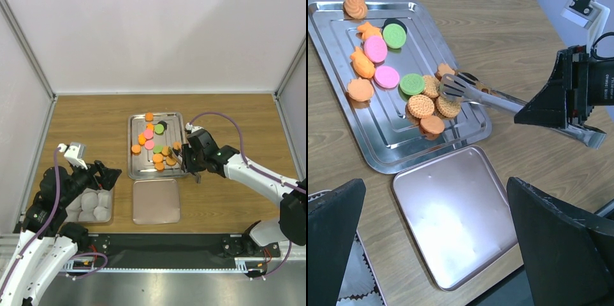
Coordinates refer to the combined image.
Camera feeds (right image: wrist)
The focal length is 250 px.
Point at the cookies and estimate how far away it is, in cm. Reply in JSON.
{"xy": [421, 106], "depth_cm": 42.6}
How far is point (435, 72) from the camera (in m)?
0.484
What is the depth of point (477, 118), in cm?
48.2
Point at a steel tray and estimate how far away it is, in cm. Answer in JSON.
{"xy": [384, 130], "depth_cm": 39.5}
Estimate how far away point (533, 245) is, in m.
0.108
